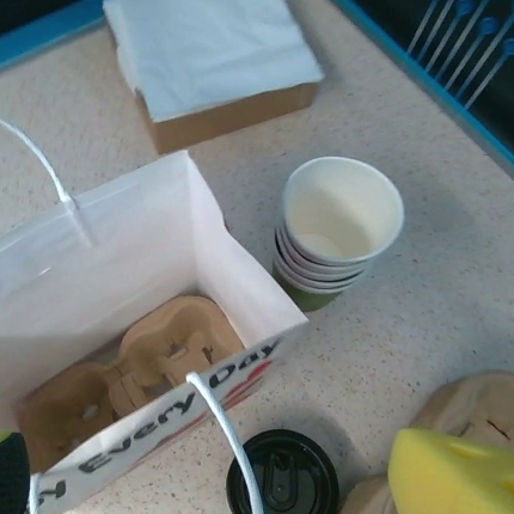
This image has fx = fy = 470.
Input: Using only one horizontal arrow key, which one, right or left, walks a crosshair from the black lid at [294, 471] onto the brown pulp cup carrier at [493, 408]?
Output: right
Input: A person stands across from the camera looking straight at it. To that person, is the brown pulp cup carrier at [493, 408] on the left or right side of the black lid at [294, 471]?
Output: left
